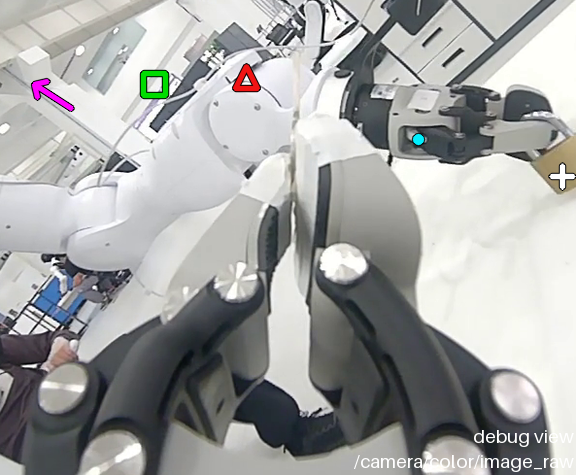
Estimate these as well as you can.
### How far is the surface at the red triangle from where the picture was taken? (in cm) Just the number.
39.8

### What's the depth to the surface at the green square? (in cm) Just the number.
484.8

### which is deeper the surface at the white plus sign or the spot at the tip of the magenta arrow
spot at the tip of the magenta arrow

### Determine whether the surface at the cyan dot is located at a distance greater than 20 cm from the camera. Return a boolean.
true

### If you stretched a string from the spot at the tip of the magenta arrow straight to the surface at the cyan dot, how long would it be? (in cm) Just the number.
479.8

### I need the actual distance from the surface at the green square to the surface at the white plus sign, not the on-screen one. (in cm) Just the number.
505.5

